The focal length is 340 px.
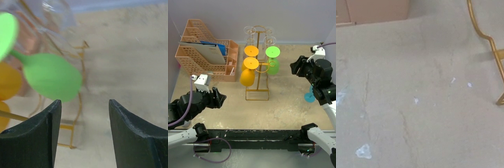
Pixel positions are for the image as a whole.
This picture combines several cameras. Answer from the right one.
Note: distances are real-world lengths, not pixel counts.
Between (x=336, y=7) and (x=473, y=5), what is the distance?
0.18 meters

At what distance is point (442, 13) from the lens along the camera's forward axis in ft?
1.57

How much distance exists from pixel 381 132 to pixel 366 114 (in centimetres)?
2.9

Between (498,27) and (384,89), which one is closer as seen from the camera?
(384,89)

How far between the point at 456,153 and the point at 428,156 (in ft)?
0.11

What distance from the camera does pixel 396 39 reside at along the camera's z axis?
18.07 inches

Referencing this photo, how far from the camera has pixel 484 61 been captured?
18.06 inches

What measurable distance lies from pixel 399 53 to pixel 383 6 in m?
0.06

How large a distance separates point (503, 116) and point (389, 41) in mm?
172

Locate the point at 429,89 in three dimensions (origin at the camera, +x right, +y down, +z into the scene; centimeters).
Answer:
(1.3, 0.8, 43.9)

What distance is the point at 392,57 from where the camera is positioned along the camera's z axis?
1.476 feet

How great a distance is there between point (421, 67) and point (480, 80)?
76 mm

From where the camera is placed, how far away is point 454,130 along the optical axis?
0.42 m

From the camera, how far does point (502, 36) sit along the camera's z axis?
1.555ft

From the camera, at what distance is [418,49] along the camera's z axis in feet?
1.50

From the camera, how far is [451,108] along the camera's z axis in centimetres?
43.2

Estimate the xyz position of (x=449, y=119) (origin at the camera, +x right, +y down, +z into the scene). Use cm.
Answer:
(3.7, 4.4, 42.7)

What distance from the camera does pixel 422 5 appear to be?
18.87 inches

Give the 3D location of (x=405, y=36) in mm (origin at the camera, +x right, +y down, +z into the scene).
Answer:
(-16, -60, 461)
